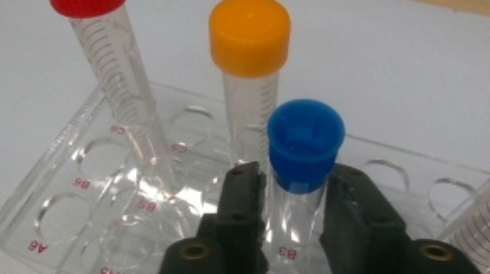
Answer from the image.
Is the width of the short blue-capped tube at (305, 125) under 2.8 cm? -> Yes.
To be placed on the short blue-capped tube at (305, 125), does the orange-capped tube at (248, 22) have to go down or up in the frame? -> down
